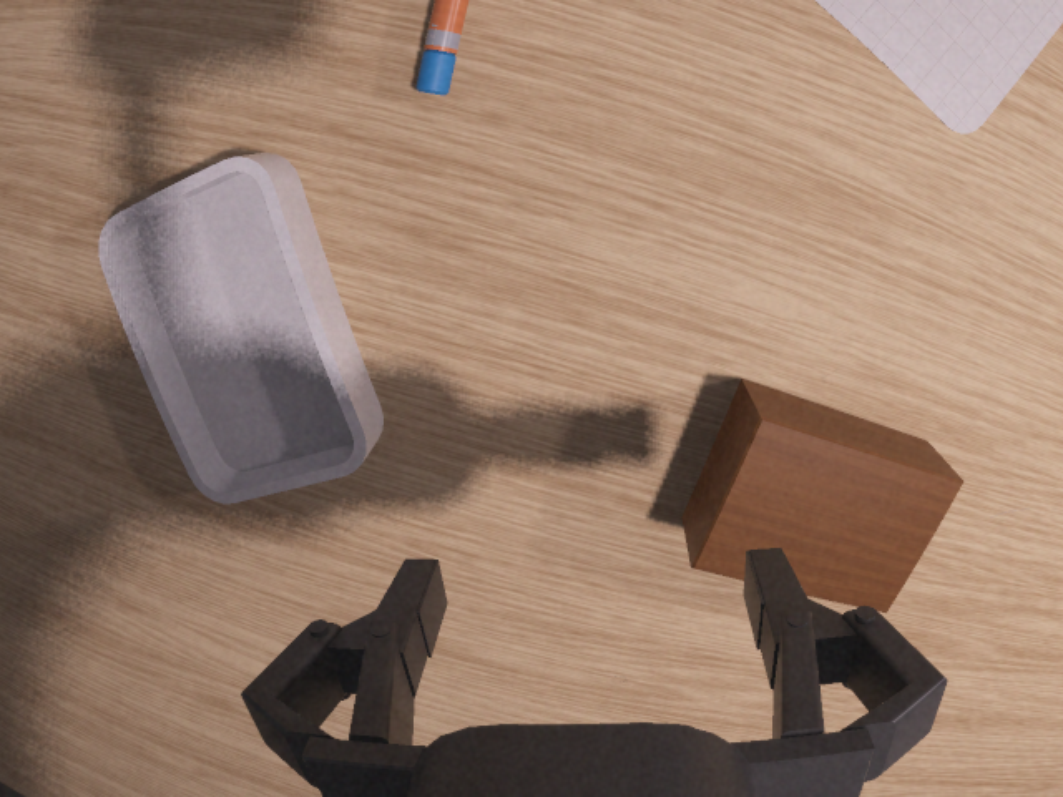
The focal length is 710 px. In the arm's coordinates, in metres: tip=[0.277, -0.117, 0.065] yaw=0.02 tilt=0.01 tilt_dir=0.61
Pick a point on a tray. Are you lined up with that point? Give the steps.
Tray: at (241, 331)
Where the gripper would land: (596, 444)
Gap right in the image ≈ -0.123 m
Gap up in the image ≈ 0.048 m
Image right, in the arm's axes = (cos(yaw), sin(yaw)) = (cos(0.02), sin(0.02)) = (1.000, 0.020)
Image up, in the arm's axes = (-sin(yaw), cos(yaw)) = (-0.020, 1.000)
Move = gap right * image right + gap up * image up = -0.123 * (1.000, 0.020) + 0.048 * (-0.020, 1.000) = (-0.124, 0.046) m
Goal = tip + move = (0.277, -0.117) + (-0.124, 0.046) = (0.153, -0.071) m
Length of the move = sqrt((-0.124)^2 + 0.046^2) = 0.132 m
Lined up (within 0.02 m)? 0.132 >= 0.02, so no
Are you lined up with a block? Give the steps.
Block: at (818, 497)
Where the gripper would land: (596, 444)
Gap right in the image ≈ 0.070 m
Gap up in the image ≈ -0.006 m
Image right, in the arm's axes = (cos(yaw), sin(yaw)) = (cos(0.02), sin(0.02)) = (1.000, 0.020)
Image up, in the arm's axes = (-sin(yaw), cos(yaw)) = (-0.020, 1.000)
Move = gap right * image right + gap up * image up = 0.070 * (1.000, 0.020) + (-0.006) * (-0.020, 1.000) = (0.070, -0.005) m
Goal = tip + move = (0.277, -0.117) + (0.070, -0.005) = (0.347, -0.122) m
Length of the move = sqrt(0.070^2 + (-0.005)^2) = 0.070 m
Lined up (within 0.02 m)? 0.070 >= 0.02, so no
